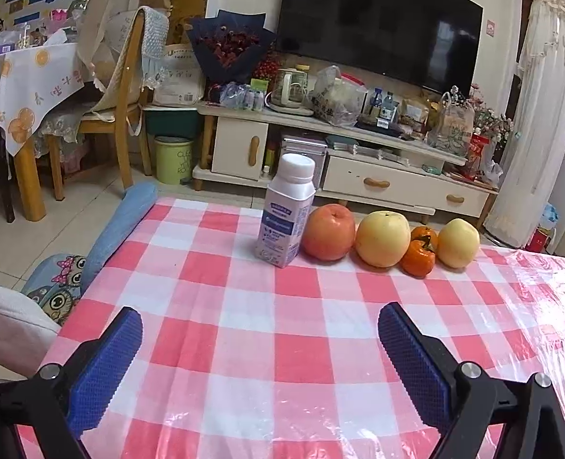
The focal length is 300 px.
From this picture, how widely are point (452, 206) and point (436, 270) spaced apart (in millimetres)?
1384

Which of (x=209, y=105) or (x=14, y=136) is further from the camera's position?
(x=209, y=105)

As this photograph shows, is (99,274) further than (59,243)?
No

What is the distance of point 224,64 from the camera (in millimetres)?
1201

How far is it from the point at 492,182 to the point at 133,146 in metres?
2.202

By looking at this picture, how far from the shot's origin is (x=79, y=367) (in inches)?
2.48

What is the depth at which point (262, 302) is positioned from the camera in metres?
0.317

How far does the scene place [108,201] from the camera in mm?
1264

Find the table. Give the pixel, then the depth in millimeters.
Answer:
(216, 345), 256 millimeters

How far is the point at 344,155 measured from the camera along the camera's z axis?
1.398 m

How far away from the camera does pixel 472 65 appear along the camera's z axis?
134.3 centimetres

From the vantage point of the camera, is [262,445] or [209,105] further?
[209,105]

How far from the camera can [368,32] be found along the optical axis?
4.259 ft

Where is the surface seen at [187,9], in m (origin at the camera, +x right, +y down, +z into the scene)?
(-0.492, -1.204, 1.220)

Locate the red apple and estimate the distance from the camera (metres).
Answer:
(329,231), 0.375 metres

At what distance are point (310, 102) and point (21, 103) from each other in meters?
1.334

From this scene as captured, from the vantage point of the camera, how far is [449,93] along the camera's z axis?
1324mm

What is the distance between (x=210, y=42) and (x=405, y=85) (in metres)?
1.110

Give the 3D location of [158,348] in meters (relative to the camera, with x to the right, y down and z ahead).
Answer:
(-0.111, 0.109, 0.236)

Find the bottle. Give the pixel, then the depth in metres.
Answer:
(287, 210), 0.333 metres
